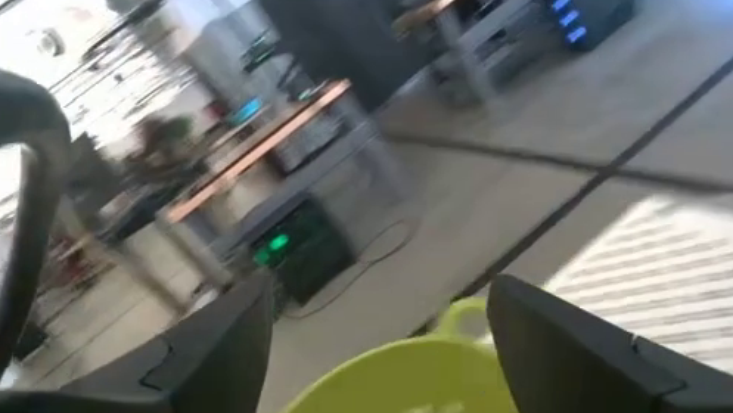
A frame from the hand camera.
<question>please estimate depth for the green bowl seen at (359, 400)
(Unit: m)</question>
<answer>0.22</answer>
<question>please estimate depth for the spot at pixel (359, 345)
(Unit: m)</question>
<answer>2.21</answer>
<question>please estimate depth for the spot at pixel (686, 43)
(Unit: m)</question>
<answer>2.66</answer>
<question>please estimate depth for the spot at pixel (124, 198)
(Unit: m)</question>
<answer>3.14</answer>
